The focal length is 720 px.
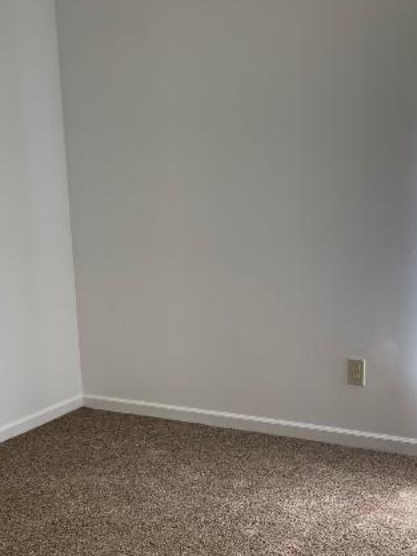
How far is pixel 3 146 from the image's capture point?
3355mm

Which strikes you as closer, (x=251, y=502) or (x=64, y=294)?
(x=251, y=502)

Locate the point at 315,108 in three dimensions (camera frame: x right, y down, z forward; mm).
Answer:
(445, -702, 3033)

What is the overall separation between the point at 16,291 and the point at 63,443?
75cm

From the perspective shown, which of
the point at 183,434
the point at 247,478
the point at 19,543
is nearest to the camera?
the point at 19,543

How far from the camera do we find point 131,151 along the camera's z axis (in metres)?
3.51

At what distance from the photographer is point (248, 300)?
3.32 metres

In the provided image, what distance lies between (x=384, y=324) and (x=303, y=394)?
1.68ft

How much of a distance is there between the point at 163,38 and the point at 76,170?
0.79 metres

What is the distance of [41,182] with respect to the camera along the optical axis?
11.7 feet

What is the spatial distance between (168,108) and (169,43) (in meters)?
0.29

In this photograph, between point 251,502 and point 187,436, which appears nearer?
point 251,502

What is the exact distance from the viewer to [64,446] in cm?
329

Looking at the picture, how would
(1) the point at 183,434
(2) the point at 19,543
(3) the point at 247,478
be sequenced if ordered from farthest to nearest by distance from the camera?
(1) the point at 183,434, (3) the point at 247,478, (2) the point at 19,543

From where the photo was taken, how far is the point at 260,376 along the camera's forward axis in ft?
11.0

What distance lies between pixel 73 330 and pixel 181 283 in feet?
2.31

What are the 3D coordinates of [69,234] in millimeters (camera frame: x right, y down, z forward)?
(-709, -223, 3752)

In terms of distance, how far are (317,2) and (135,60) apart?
91cm

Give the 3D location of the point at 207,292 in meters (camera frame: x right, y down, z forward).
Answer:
(-0.01, 0.07, 3.42)

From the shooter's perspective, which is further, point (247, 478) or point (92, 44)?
point (92, 44)

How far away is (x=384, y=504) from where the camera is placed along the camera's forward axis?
260cm

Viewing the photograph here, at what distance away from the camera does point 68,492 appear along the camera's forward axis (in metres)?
2.81

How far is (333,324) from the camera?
10.3 feet
